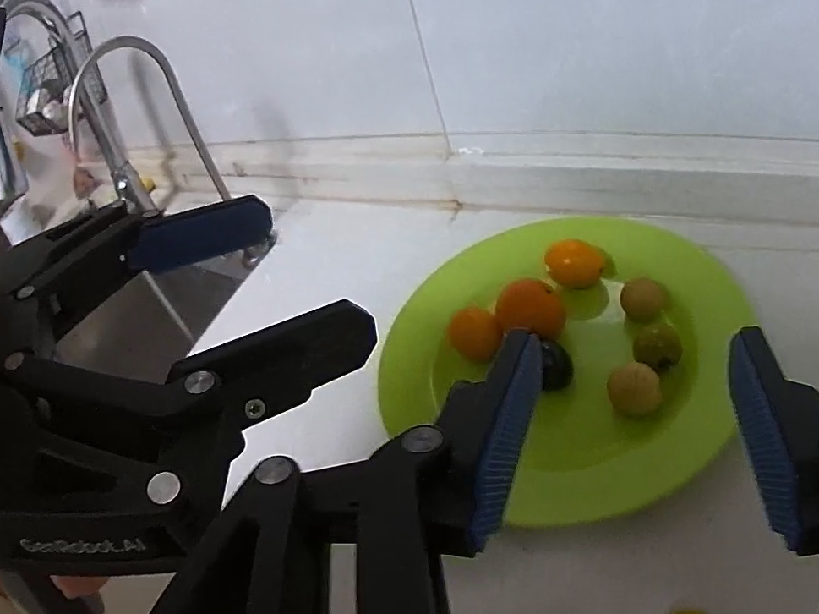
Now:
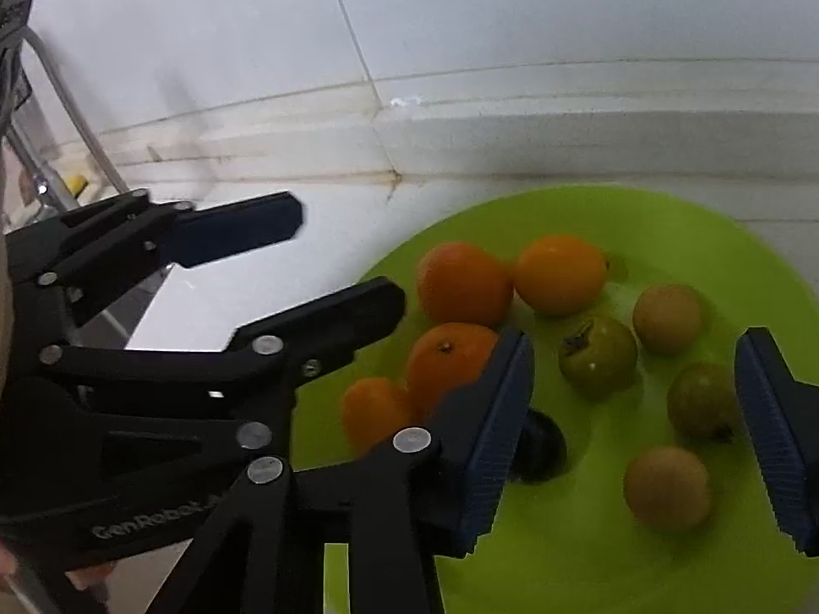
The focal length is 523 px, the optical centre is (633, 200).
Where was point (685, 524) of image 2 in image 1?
[641, 416]
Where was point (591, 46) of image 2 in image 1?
[605, 123]
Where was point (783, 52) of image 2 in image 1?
[736, 131]
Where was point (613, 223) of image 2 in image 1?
[613, 243]
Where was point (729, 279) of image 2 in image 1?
[686, 280]
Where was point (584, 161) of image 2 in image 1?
[597, 202]
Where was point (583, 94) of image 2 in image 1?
[599, 155]
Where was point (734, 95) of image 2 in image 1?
[702, 161]
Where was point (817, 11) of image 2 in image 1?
[759, 103]
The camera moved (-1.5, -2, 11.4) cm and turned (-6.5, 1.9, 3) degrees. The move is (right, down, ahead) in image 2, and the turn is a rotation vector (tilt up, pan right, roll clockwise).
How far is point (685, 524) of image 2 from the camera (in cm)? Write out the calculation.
In image 1: (641, 416)
Lens distortion: too large to triangulate
Depth by eye ≈ 13.5 cm
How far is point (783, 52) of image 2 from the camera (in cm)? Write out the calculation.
In image 1: (736, 131)
Lens distortion: too large to triangulate
Depth by eye ≈ 23.4 cm
